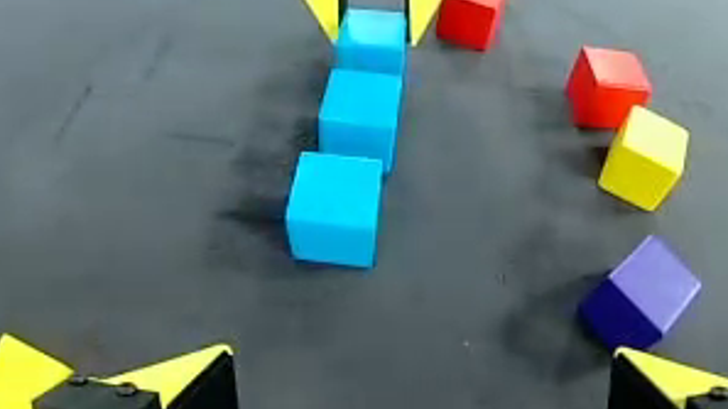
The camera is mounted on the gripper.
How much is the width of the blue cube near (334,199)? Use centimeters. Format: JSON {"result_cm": 3.1}
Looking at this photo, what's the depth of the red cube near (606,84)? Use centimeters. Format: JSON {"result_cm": 23.1}
